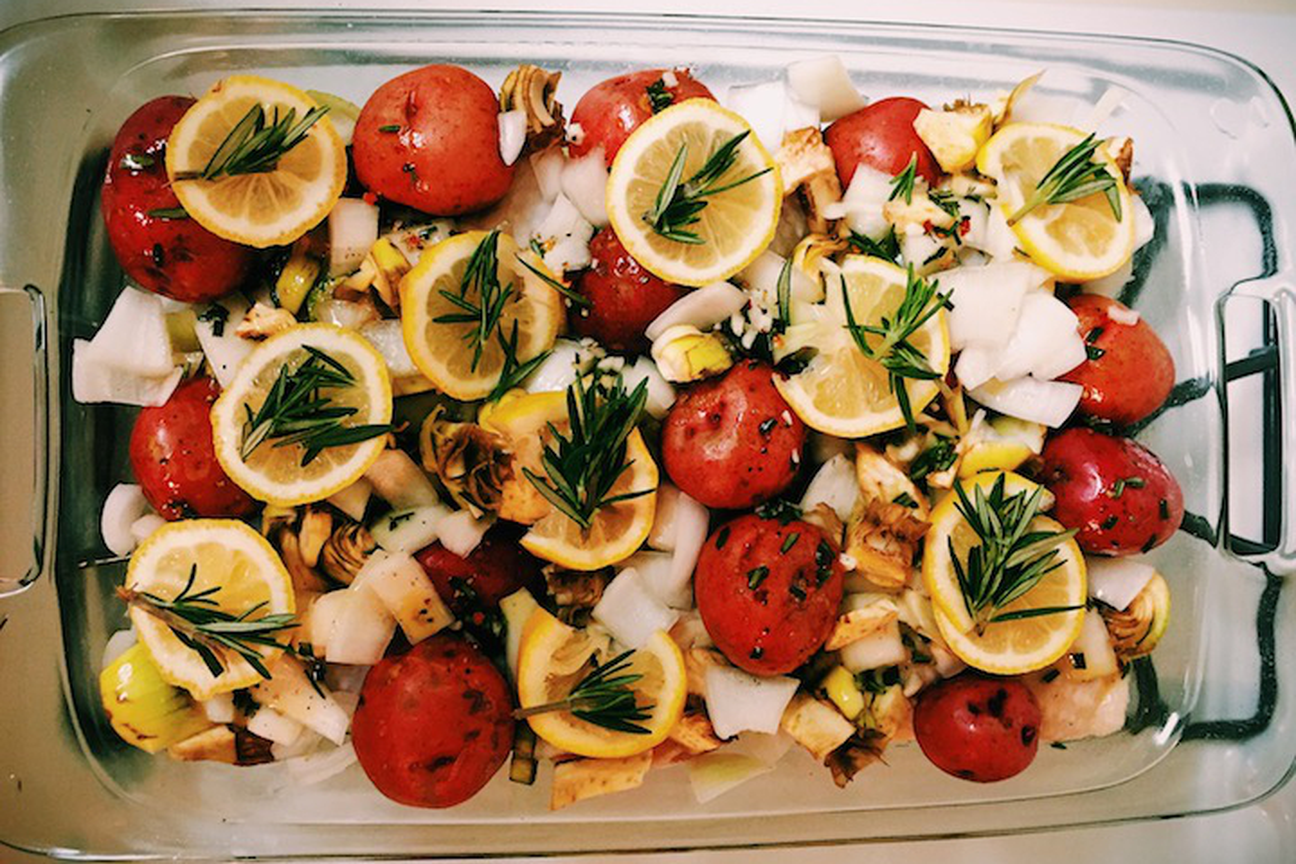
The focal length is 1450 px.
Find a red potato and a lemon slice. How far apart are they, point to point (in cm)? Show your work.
Red potato: pixel (155, 233), depth: about 45.6 cm
Lemon slice: pixel (1001, 634), depth: about 46.3 cm
Offset in the image plane: about 29.7 cm
Depth offset = 46.3 - 45.6 = 0.7 cm
Straight-line distance = sqrt(offset in the image plane^2 + depth offset^2) = sqrt(29.7^2 + 0.7^2) = 29.7 cm
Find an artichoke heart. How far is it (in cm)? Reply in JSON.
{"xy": [146, 702], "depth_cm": 46.1}
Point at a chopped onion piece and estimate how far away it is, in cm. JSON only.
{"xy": [1030, 400], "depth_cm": 47.3}
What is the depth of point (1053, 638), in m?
0.466
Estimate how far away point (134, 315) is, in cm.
47.3
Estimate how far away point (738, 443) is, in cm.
44.8
